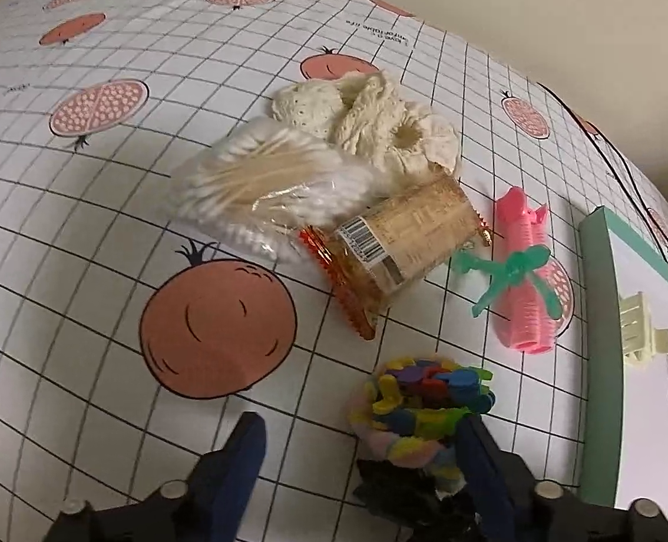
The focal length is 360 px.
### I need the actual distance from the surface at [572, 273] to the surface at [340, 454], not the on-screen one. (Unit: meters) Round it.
0.21 m

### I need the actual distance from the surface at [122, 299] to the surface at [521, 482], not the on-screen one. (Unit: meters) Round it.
0.16 m

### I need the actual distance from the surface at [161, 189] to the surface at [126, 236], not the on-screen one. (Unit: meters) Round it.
0.03 m

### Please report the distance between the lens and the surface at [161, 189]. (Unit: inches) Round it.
7 in

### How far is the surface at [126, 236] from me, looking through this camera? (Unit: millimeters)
156 mm

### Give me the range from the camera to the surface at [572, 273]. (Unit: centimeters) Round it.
23 cm

